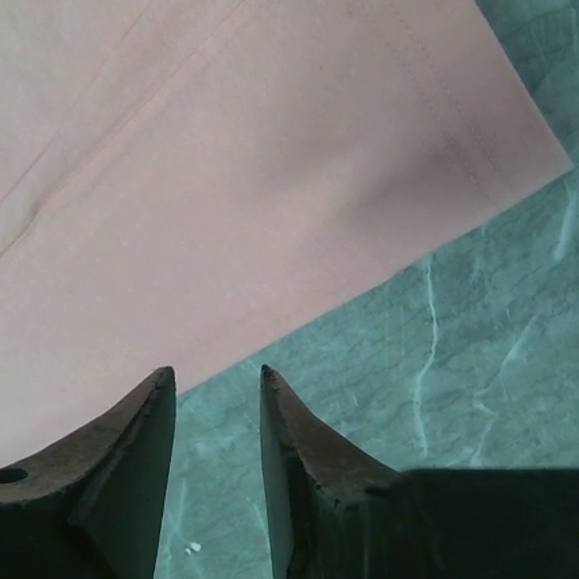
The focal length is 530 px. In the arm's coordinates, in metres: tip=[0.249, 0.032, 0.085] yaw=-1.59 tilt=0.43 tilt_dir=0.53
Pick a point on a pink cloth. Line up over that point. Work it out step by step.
Pink cloth: at (66, 197)
Where the gripper would land: (267, 273)
Error right in the picture ~ -0.084 m
Error up in the picture ~ 0.026 m
Picture right, in the arm's axes = (cos(yaw), sin(yaw)) = (cos(-1.59), sin(-1.59)) = (-0.019, -1.000)
Picture up, in the arm's axes = (-sin(yaw), cos(yaw)) = (1.000, -0.019)
Move = error right * picture right + error up * picture up = -0.084 * (-0.019, -1.000) + 0.026 * (1.000, -0.019) = (0.028, 0.084) m
Target = tip + move = (0.249, 0.032) + (0.028, 0.084) = (0.277, 0.116) m
Length of the move = sqrt(0.028**2 + 0.084**2) = 0.089 m
Already lined up (within 0.02 m)? 0.089 >= 0.02, so no
